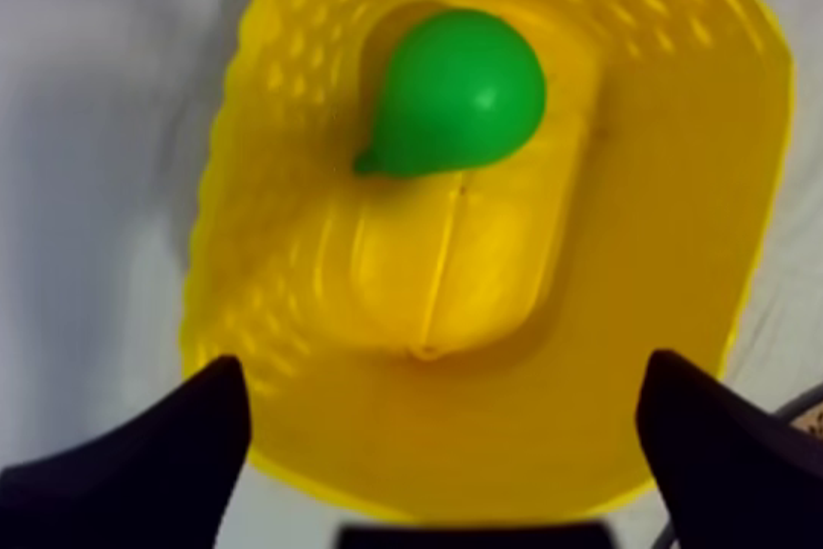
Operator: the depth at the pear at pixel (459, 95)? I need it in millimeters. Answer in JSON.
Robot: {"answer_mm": 210}
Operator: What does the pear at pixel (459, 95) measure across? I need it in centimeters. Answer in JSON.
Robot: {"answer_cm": 6.3}
